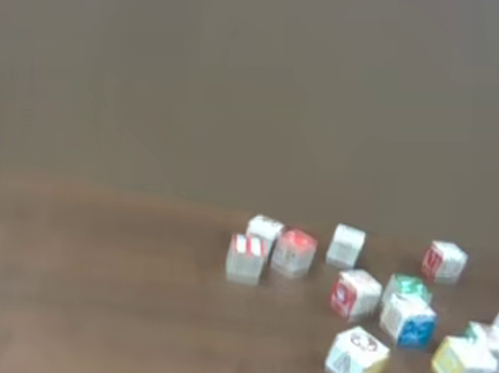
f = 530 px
In this image, is the soccer-ball cube at pixel (357, 289) narrower than 8 centimetres? yes
